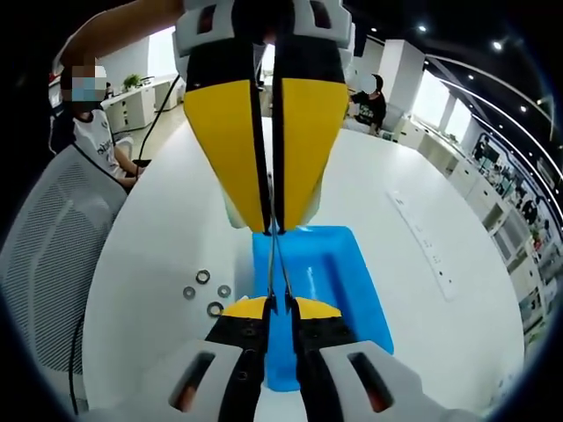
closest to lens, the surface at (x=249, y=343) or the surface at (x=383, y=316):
surface at (x=249, y=343)
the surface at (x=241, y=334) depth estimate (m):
0.07
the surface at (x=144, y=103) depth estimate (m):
2.06
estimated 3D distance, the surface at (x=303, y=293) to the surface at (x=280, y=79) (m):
0.21
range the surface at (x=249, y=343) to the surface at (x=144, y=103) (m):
3.63
